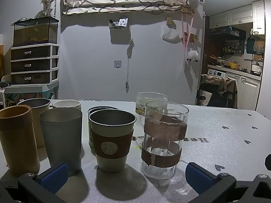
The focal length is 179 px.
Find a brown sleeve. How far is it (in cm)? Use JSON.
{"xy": [111, 140], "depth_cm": 29.5}
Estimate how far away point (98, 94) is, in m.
1.402
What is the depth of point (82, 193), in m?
0.271
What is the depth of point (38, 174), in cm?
30.6
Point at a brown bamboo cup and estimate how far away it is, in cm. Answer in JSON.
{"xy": [16, 141], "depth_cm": 25.9}
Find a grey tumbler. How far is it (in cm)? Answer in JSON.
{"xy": [62, 139], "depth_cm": 27.4}
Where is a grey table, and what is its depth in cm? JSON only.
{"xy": [234, 129], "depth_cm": 56.7}
